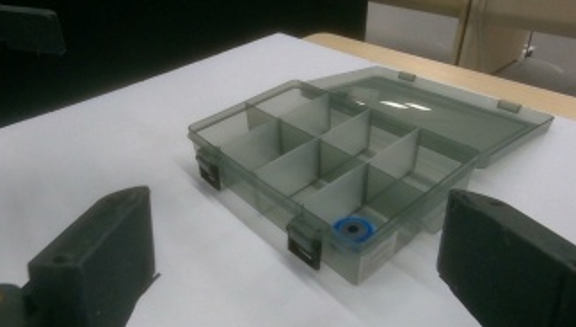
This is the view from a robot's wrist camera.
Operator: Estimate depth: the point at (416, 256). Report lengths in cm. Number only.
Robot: 25.7
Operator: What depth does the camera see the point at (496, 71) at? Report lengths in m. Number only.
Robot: 1.836
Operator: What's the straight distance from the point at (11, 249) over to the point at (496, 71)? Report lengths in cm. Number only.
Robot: 199.7
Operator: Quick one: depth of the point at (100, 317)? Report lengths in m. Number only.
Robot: 0.059
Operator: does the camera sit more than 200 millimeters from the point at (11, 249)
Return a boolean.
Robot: true
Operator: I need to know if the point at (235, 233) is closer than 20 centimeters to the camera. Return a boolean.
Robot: false
